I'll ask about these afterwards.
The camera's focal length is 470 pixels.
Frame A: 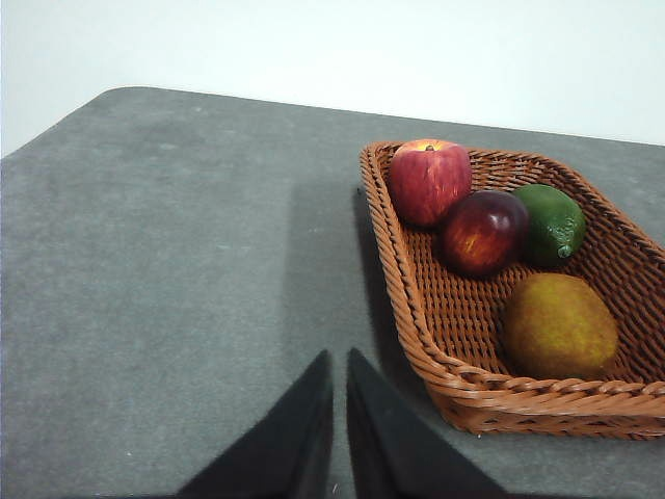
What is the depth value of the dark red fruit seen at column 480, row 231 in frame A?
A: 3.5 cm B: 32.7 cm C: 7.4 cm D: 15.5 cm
B

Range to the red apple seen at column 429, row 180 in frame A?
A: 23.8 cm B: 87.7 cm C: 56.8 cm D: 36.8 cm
D

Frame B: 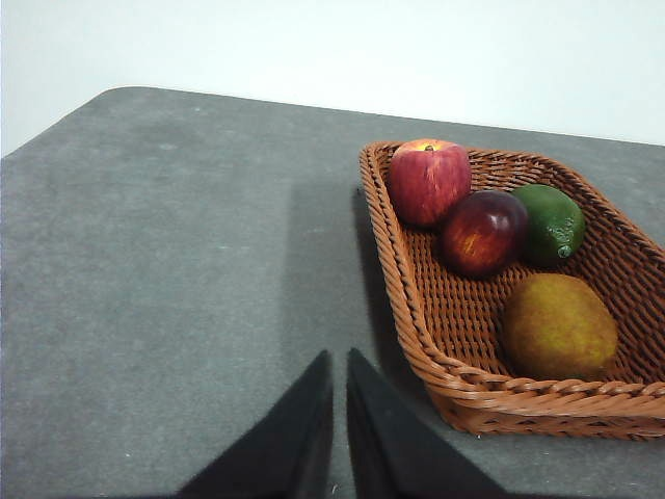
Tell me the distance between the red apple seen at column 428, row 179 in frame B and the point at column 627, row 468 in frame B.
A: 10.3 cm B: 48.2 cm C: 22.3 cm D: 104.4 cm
C

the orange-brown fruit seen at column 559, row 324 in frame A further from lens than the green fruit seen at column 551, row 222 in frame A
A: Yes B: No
B

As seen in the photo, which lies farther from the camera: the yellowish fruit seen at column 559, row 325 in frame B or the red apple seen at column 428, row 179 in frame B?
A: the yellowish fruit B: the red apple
B

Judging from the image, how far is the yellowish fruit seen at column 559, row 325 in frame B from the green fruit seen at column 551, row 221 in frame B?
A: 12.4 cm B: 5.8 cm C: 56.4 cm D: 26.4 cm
A

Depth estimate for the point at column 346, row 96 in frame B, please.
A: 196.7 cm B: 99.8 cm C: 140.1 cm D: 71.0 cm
D

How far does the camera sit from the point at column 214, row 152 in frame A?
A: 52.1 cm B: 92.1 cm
A

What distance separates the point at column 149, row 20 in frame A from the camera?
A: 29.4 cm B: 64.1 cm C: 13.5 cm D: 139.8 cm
B

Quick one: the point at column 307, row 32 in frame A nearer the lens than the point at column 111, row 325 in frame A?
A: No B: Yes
A

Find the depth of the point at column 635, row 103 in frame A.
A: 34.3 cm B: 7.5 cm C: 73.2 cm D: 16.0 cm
C

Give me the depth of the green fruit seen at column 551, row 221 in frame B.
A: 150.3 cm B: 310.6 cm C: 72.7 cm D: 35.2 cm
D

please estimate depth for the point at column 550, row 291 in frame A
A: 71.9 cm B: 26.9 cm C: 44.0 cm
B

